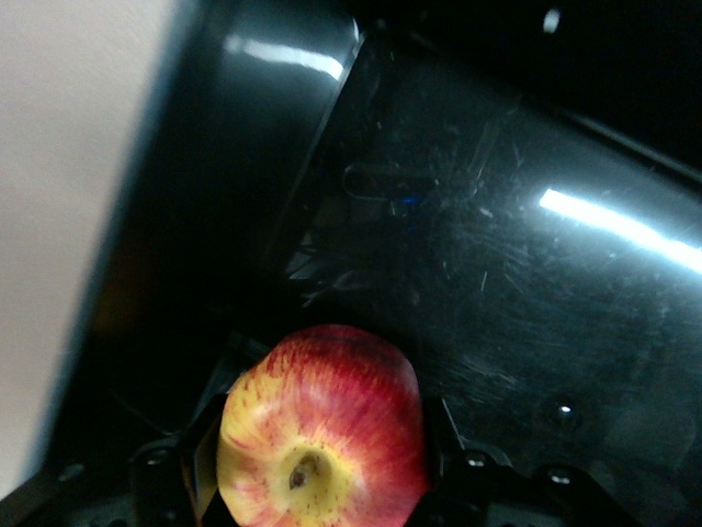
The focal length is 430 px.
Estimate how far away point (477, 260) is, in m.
0.177
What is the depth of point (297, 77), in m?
0.145
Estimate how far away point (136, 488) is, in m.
0.101
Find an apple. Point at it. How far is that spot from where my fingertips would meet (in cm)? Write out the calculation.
Where the fingertips would meet: at (327, 429), depth ≈ 16.4 cm
Apple: at (320, 449), depth ≈ 12.5 cm
Ahead = object depth - fingertip depth = 12.5 - 16.4 = -3.9 cm
Right of the fingertips ≈ 0.0 cm
Down from the fingertips ≈ -0.9 cm
Total distance = √(ahead² + right² + down²) = √((-3.9)² + 0.0² + (-0.9)²) = 4.0 cm
